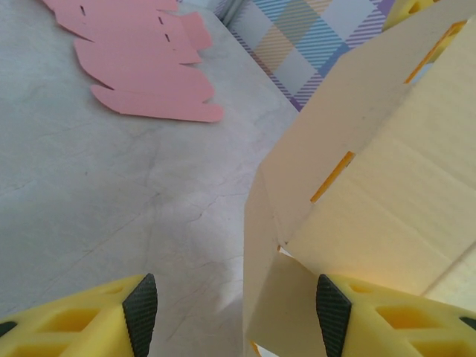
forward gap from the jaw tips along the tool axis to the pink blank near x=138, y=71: 386 millimeters
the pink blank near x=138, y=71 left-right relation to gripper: Left
